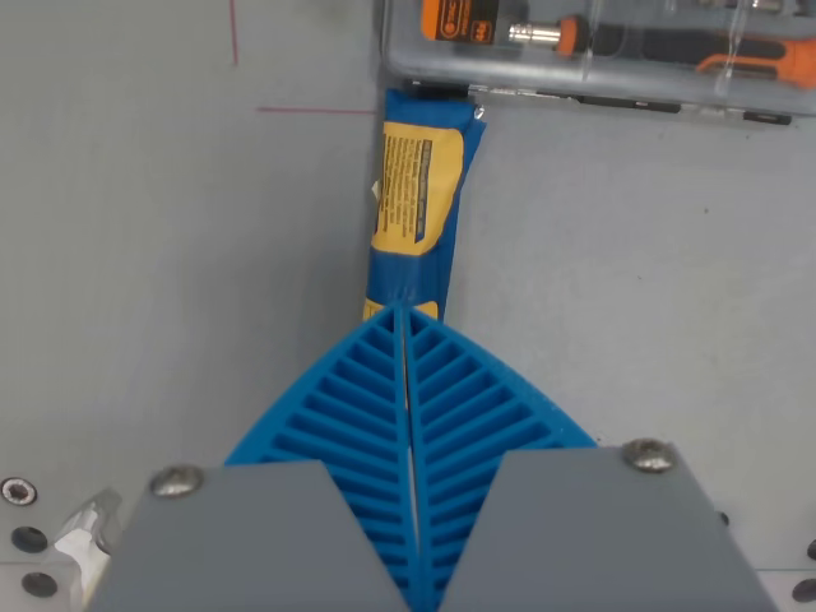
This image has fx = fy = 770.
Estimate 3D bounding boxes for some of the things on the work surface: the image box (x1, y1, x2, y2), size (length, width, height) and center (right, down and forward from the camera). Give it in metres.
blue yellow packet: [363, 91, 484, 320]; [0.082, 0.035, 0.035]; [0.004, -0.039, 0.300] m

